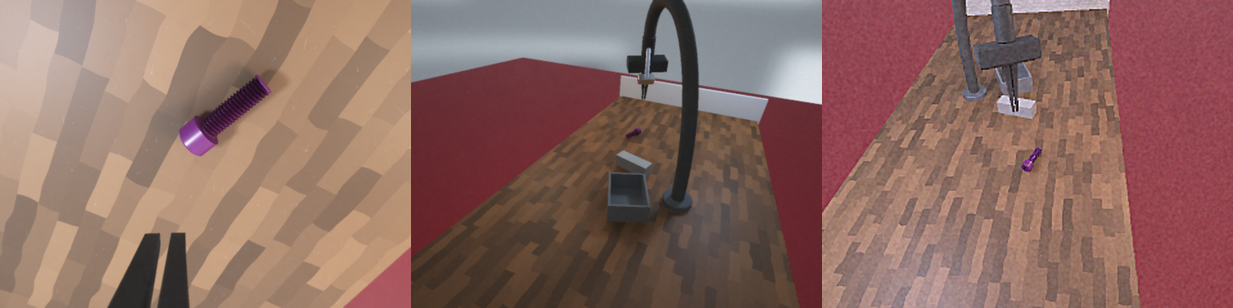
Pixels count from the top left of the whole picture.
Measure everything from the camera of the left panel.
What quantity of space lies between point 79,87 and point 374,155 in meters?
0.275

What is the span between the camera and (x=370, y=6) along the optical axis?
0.245 metres

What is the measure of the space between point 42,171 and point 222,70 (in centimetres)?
20.6

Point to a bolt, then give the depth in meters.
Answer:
(220, 119), 0.270 meters

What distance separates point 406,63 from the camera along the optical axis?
0.864ft

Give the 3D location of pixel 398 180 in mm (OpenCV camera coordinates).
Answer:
(187, 26, 315)

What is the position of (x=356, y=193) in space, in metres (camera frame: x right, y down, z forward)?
(0.150, 0.039, 0.324)

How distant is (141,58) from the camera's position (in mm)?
270

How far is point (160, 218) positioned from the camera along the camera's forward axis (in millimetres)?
350

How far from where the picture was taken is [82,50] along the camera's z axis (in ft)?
0.883

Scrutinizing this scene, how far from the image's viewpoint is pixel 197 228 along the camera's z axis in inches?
13.95

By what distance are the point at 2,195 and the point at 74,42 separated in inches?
7.48

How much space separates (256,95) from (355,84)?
88mm

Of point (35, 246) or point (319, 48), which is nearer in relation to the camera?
point (319, 48)

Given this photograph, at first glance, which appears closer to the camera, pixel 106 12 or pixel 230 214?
pixel 106 12

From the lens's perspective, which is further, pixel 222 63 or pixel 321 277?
pixel 321 277

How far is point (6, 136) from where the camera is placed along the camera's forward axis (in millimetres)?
310

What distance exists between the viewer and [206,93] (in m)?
0.282
